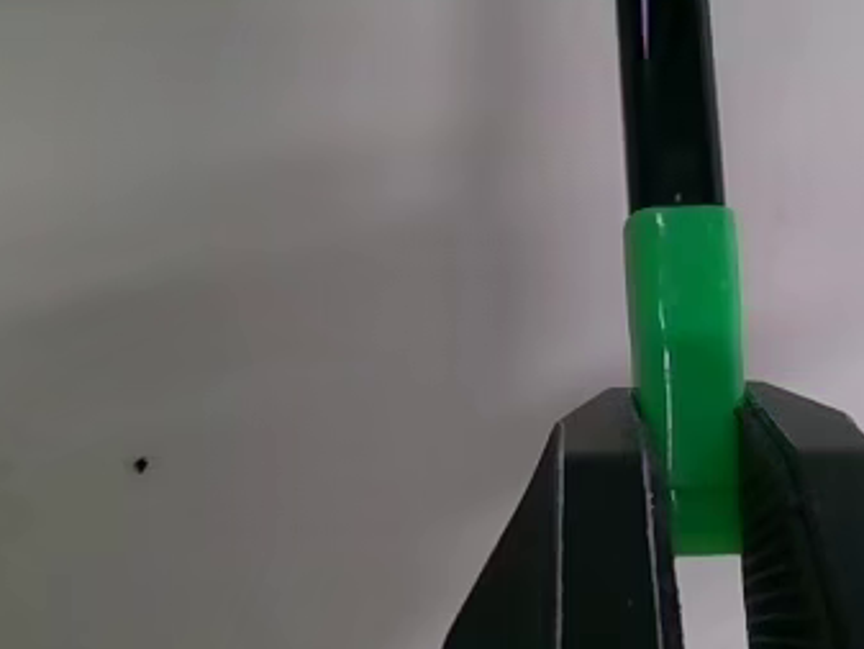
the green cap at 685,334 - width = 10mm.
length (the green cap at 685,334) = 33mm.
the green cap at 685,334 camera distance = 96mm.
